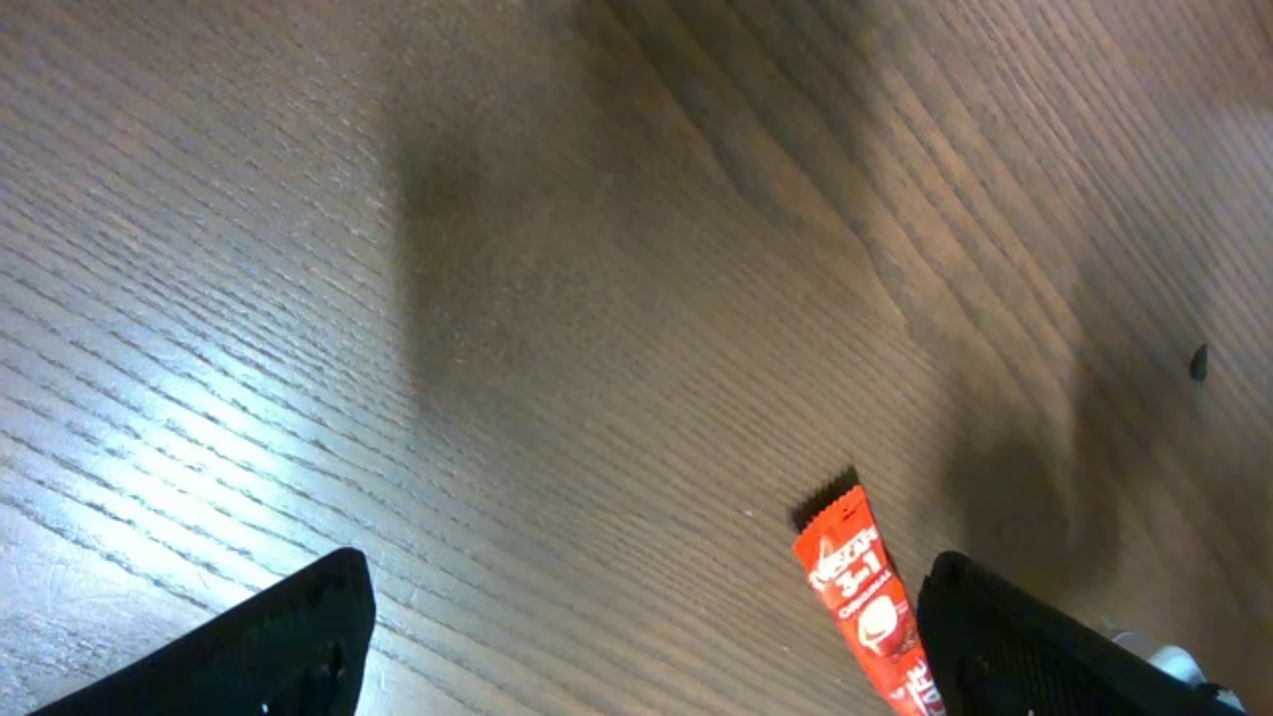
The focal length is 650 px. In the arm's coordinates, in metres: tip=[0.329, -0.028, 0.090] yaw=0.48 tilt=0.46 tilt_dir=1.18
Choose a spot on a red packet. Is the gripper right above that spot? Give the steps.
Red packet: pixel (856, 579)
Spot straight below the gripper: (515, 418)
Offset right in the picture ≈ 0.124 m
Offset up in the picture ≈ -0.072 m
Picture right, in the arm's axes = (cos(yaw), sin(yaw)) = (cos(0.48), sin(0.48)) = (0.887, 0.462)
Picture up, in the arm's axes = (-sin(yaw), cos(yaw)) = (-0.462, 0.887)
Move = offset right × picture right + offset up × picture up = 0.124 × (0.887, 0.462) + (-0.072) × (-0.462, 0.887) = (0.143, -0.007) m
Target = tip + move = (0.329, -0.028) + (0.143, -0.007) = (0.472, -0.035) m
Length of the move = √(0.143² + (-0.007)²) = 0.143 m
Lined up (within 0.02 m)? 0.143 ≥ 0.02, so no
